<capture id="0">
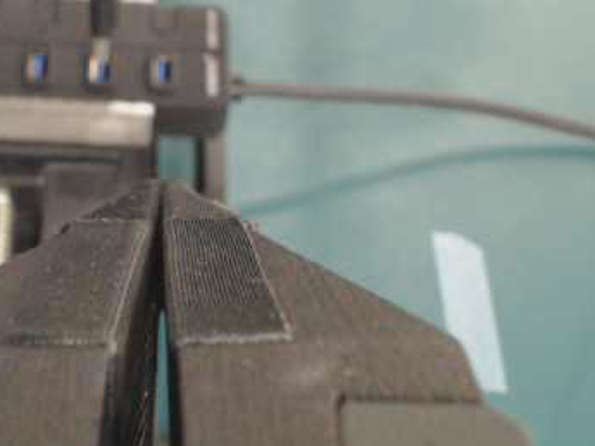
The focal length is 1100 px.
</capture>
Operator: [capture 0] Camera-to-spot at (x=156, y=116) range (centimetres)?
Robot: The spot at (x=156, y=116) sits about 36.5 centimetres away.
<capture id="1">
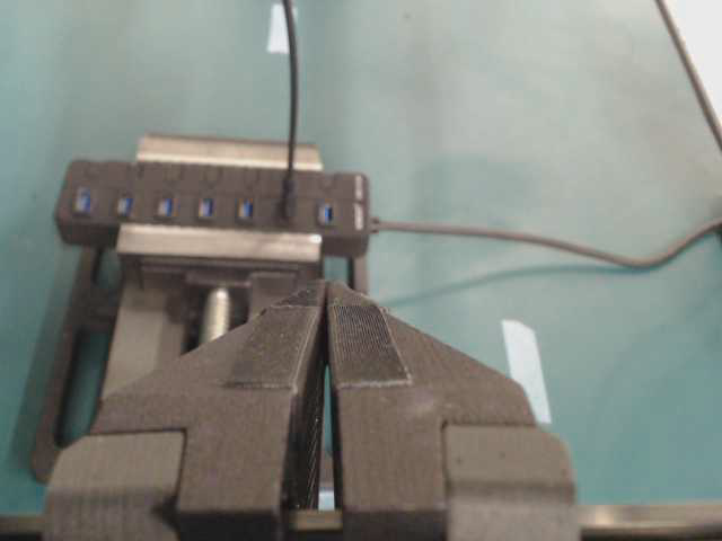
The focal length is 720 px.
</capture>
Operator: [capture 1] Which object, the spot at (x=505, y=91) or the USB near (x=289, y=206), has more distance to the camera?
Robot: My answer is the spot at (x=505, y=91).
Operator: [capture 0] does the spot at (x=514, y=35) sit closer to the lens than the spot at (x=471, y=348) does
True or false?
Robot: False.
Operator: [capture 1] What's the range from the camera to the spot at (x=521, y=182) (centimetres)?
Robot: Close to 47.7 centimetres.
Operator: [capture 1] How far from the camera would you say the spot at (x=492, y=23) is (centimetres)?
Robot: I'd say 57.7 centimetres.
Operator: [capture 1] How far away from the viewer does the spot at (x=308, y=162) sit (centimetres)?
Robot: 39.7 centimetres from the camera.
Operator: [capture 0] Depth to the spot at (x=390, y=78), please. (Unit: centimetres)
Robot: That's 45.0 centimetres.
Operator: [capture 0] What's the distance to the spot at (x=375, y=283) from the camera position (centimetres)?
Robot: About 40.0 centimetres.
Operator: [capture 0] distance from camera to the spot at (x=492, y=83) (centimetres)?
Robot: The camera is 45.8 centimetres from the spot at (x=492, y=83).
